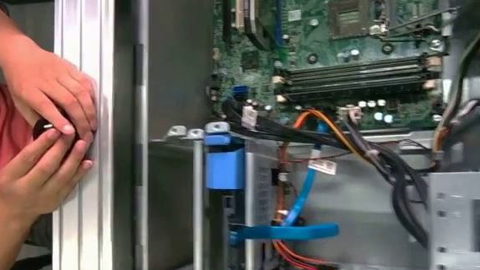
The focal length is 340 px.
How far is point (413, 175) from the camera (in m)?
0.259
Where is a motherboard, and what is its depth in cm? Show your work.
Position in the image: (339, 42)
Endpoints: (213, 50), (446, 50)
Span in the image = 446 - 213 = 233 px
Real span ≈ 24.8 cm
Distance from the camera = focal length * real span / span in the image = 340 * 24.8 / 233 = 36.2 cm
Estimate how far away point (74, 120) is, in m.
0.463
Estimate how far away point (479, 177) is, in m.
0.180
